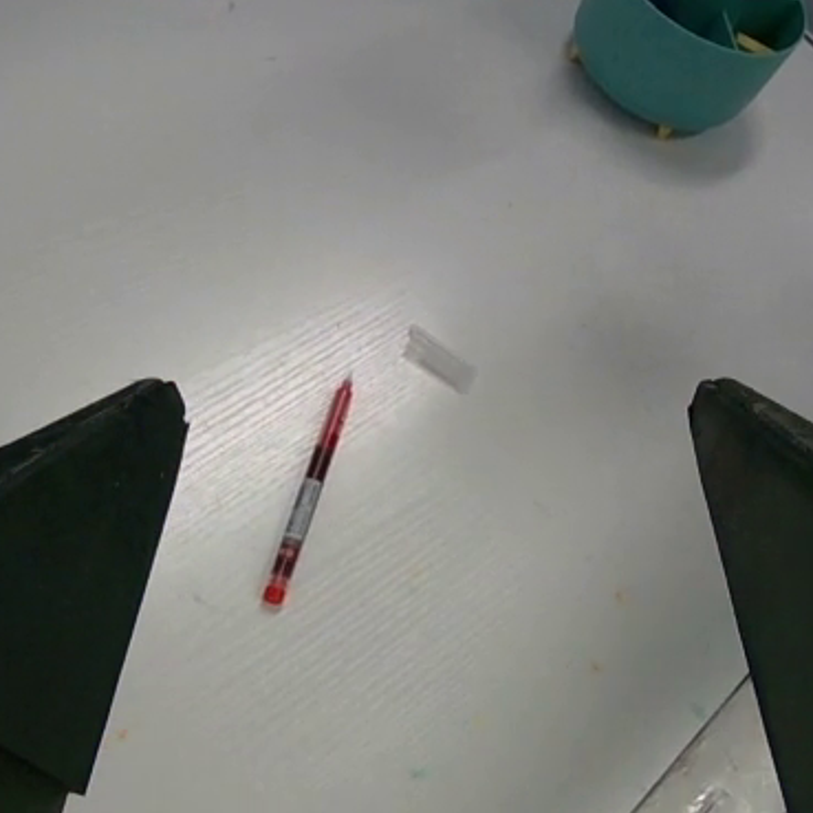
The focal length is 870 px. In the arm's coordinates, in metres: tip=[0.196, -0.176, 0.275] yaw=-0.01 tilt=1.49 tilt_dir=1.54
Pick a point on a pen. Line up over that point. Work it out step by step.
Pen: at (302, 510)
Where the gripper would land: (269, 683)
Error right in the image: about 0.005 m
Error up in the image: about 0.075 m
Image right, in the arm's axes = (cos(yaw), sin(yaw)) = (cos(-0.01), sin(-0.01)) = (1.000, -0.010)
Image up, in the arm's axes = (-sin(yaw), cos(yaw)) = (0.010, 1.000)
Move = error right * image right + error up * image up = 0.005 * (1.000, -0.010) + 0.075 * (0.010, 1.000) = (0.006, 0.075) m
Goal = tip + move = (0.196, -0.176) + (0.006, 0.075) = (0.202, -0.101) m
Distance to move = sqrt(0.006^2 + 0.075^2) = 0.075 m
Already lined up (within 0.02 m)? 0.075 >= 0.02, so no
